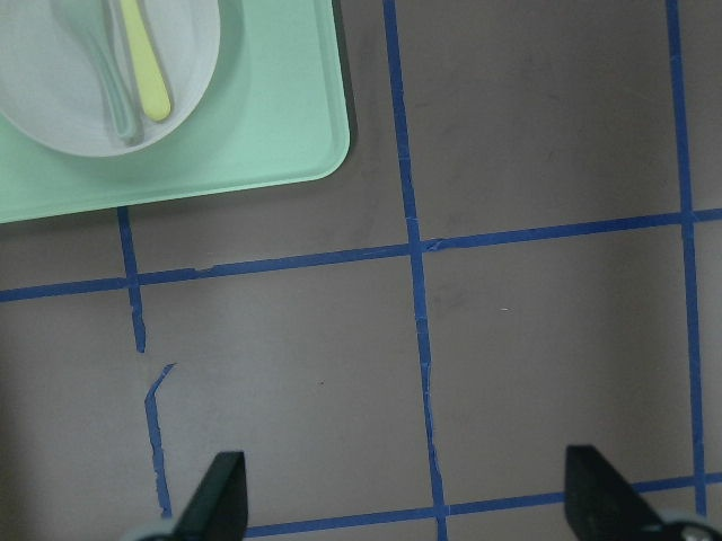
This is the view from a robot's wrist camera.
(1) Determine the vertical component, in the gripper camera image, of the plate at (51, 90)'s offset from the gripper's pointing line.
Solution: up 177 mm
(2) Suppose you drive the end effector forward by 500 mm. Would you still come up short of the plate at (51, 90)? Answer yes or no.
Solution: no
(3) The plate at (51, 90), left of the hand or right of it?
Solution: left
